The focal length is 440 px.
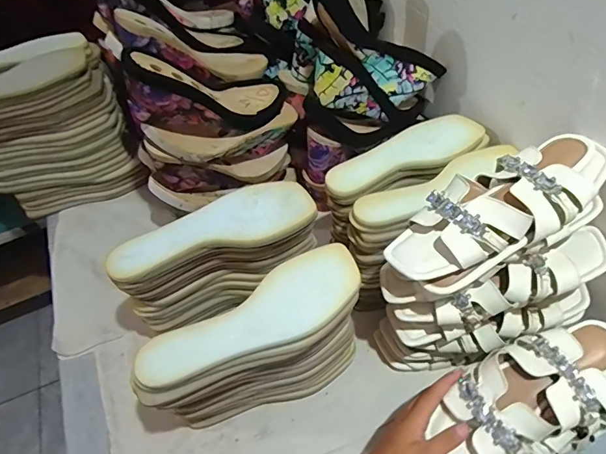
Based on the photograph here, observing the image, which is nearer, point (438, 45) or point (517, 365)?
point (517, 365)

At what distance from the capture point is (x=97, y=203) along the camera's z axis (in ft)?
2.719

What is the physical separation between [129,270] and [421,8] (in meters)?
0.577

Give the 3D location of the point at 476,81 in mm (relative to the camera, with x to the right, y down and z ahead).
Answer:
(247, -207, 613)

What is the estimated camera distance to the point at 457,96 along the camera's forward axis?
65.7cm

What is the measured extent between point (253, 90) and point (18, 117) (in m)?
0.351

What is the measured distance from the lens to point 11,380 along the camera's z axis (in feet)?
4.403

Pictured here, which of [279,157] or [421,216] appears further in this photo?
[279,157]

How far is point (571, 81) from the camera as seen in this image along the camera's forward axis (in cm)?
46.7

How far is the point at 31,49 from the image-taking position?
2.311 feet

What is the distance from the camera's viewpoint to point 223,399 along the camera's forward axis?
51.8 centimetres

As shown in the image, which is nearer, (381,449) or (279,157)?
(381,449)

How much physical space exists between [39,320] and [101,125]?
1.001 meters

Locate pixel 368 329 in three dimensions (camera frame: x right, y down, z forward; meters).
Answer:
(0.099, 0.154, 0.658)

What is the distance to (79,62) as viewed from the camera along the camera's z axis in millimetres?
657

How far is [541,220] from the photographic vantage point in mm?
429

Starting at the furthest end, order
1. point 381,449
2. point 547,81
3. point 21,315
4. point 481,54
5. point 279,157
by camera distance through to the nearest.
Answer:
point 21,315 → point 279,157 → point 481,54 → point 547,81 → point 381,449

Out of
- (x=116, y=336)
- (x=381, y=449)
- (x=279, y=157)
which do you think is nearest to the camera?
(x=381, y=449)

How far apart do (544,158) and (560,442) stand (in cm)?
30.1

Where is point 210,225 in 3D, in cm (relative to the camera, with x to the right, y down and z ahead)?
(-10.8, -0.2, 51.3)

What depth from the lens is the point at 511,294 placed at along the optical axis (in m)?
0.475

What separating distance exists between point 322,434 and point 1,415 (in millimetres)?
1212

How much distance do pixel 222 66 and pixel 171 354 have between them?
0.467 metres
